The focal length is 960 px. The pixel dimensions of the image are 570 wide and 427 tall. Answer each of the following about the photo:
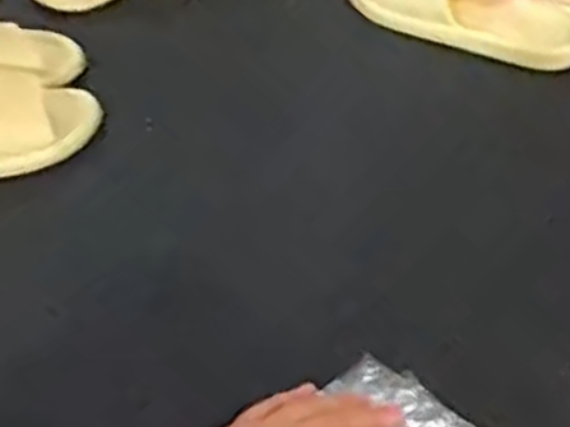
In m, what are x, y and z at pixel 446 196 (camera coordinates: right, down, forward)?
(0.147, -0.015, 0.859)

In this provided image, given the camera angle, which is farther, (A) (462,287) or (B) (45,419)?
(B) (45,419)

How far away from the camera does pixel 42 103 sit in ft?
2.779

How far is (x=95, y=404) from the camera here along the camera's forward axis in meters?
0.954

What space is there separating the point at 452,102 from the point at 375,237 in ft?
0.473

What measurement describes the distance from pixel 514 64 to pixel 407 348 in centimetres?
28.2

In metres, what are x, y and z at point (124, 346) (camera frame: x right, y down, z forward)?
(-0.157, 0.130, 0.946)

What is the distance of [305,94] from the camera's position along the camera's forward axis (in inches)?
34.97

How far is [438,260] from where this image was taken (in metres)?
0.858

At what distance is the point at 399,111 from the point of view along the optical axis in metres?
0.883

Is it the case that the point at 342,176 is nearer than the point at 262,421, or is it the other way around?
the point at 262,421

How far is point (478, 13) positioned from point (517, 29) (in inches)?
2.32

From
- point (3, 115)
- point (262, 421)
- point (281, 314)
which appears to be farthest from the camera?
point (281, 314)

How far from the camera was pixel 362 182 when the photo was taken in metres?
0.880

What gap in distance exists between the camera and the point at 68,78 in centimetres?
89.9

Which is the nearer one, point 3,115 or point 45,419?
point 3,115

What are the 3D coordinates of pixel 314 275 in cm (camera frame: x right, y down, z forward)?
(2.8, 5.9, 89.4)

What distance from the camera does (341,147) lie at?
884mm

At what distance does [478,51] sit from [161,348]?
415mm

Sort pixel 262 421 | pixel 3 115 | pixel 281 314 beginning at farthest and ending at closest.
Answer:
pixel 281 314, pixel 3 115, pixel 262 421

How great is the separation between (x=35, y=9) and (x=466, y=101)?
454mm

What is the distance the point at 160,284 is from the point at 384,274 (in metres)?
0.218

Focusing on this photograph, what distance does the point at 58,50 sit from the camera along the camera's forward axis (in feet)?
2.977
